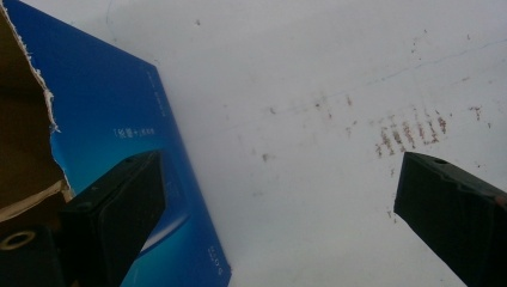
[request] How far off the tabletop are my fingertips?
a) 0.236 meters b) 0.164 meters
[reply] b
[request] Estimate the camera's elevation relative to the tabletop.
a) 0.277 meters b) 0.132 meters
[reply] a
